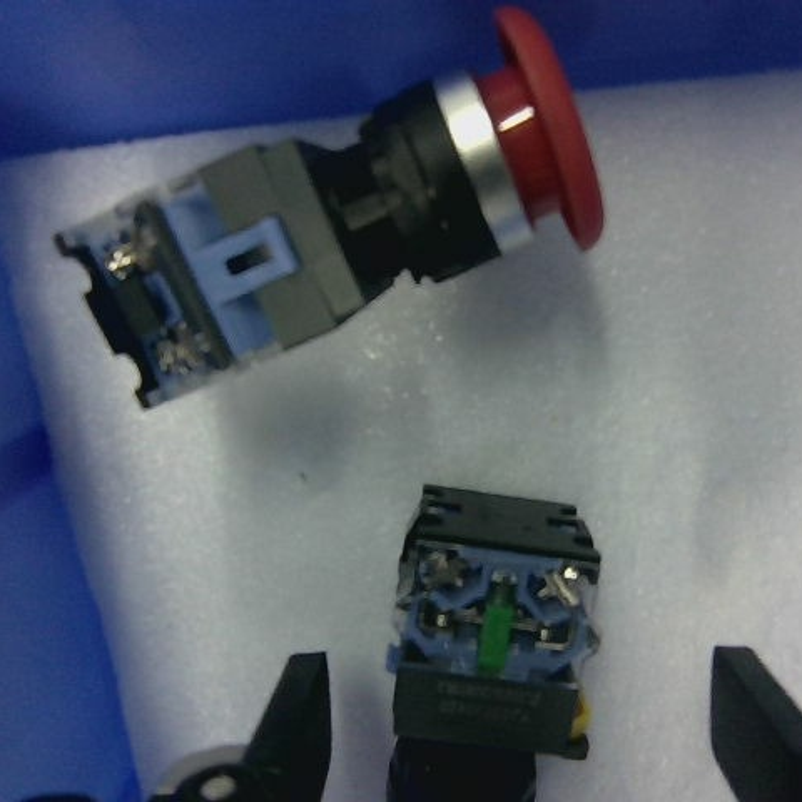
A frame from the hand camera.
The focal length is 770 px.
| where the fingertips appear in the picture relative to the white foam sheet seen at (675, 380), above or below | below |
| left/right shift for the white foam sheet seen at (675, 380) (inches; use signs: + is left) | -1.3 |
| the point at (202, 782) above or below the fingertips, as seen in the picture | below |
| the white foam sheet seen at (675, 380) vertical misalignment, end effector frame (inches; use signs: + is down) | -2.4 |
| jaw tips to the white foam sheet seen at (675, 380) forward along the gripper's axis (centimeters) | 0.7 |
